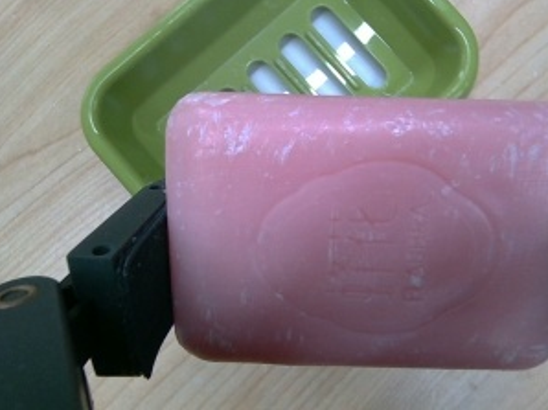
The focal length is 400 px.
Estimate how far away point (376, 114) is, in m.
0.067
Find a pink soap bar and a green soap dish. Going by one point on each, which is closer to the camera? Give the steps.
Pink soap bar: pixel (376, 214), depth: about 6.8 cm
Green soap dish: pixel (355, 32), depth: about 16.1 cm
Compare the depths: 6.8 < 16.1
Answer: pink soap bar
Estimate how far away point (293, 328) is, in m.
0.074
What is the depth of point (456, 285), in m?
0.072
